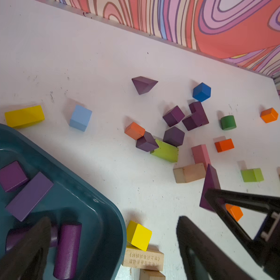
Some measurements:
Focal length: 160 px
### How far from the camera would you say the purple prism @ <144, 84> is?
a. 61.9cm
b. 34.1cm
b

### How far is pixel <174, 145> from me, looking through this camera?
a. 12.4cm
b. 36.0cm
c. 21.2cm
b

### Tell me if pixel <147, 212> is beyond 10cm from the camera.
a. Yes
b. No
a

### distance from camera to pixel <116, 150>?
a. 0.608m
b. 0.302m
b

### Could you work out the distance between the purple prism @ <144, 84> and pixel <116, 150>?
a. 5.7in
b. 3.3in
a

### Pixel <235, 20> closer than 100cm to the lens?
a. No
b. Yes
b

